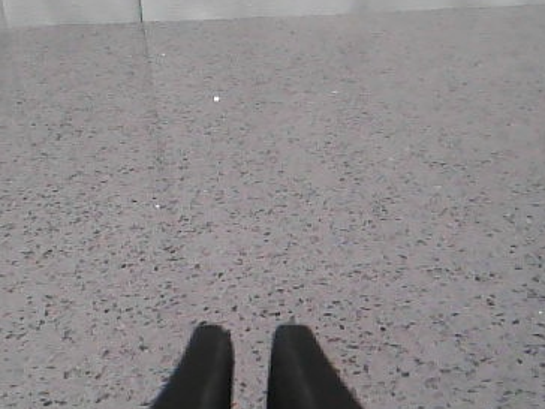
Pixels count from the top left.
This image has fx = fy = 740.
Q1. Say the depth of the spot at pixel 129,261.
A1. Roughly 29.2cm from the viewpoint.

Q2. how far between the spot at pixel 129,261 and the spot at pixel 216,289
A2. Roughly 4.1cm.

Q3. depth of the spot at pixel 361,258
A3. The depth is 28.6cm.

Q4. What distance separates the spot at pixel 225,265 from the camera?
A4. It's roughly 28.6cm from the lens.

Q5. How far away does the spot at pixel 312,17 sit from the point where this was shot?
A5. It's 60.6cm away.

Q6. How far is the spot at pixel 216,289 from where the picture was taken?
A6. About 27.3cm from the camera.

Q7. Estimate how far from the lens the spot at pixel 428,252 is.
A7. That's 28.8cm.

Q8. How far away does the spot at pixel 171,312 sit from the point where this was shot?
A8. Around 26.2cm.

